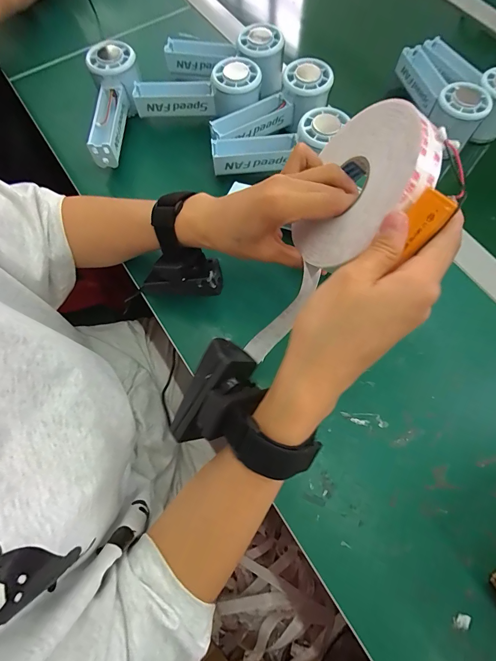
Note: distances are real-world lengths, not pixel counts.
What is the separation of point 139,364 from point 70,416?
208mm

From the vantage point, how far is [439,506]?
0.28 m

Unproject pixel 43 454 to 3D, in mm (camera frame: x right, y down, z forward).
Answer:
(-127, 77, 204)

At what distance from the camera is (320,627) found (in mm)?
640

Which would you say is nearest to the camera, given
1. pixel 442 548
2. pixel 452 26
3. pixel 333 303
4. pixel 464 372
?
pixel 333 303

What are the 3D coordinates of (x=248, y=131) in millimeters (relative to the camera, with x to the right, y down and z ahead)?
(0, -233, 383)

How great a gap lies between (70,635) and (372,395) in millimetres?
268

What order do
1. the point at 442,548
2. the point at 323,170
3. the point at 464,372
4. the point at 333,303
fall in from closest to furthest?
the point at 333,303
the point at 323,170
the point at 442,548
the point at 464,372

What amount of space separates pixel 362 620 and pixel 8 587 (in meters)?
0.24

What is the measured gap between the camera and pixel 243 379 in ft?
0.70

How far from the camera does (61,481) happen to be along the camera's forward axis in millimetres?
200

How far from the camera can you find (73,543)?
186mm

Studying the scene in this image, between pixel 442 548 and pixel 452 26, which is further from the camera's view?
pixel 452 26

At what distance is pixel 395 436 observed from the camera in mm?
295

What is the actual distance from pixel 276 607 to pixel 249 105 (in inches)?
31.67

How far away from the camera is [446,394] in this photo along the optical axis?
1.010 feet

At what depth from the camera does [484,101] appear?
36.5cm

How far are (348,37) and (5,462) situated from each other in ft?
3.31

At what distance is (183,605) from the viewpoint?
8.27 inches

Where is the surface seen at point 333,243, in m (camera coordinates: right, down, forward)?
(0.060, -0.061, 0.230)

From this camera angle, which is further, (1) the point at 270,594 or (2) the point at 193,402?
(1) the point at 270,594

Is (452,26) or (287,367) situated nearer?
(287,367)

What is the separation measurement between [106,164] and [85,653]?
0.43 metres
